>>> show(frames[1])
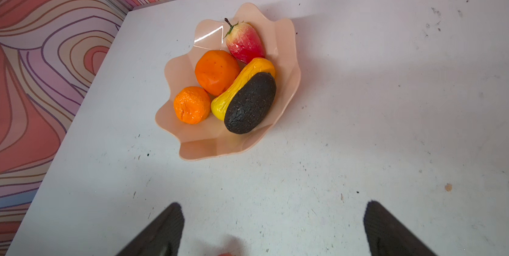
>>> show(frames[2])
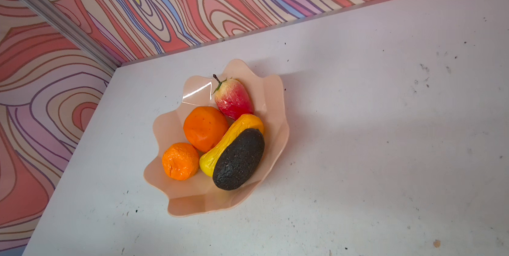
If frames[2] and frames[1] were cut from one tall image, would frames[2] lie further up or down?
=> Up
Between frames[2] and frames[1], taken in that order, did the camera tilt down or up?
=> Down
